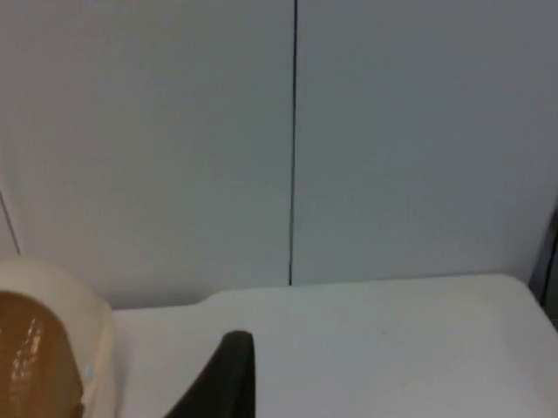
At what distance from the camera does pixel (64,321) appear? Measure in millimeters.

541

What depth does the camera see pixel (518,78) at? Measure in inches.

27.8

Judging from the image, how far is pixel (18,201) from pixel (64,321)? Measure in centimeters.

27.0

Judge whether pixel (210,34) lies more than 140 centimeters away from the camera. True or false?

false

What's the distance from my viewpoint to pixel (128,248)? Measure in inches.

31.4

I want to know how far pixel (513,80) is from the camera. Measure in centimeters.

70.7

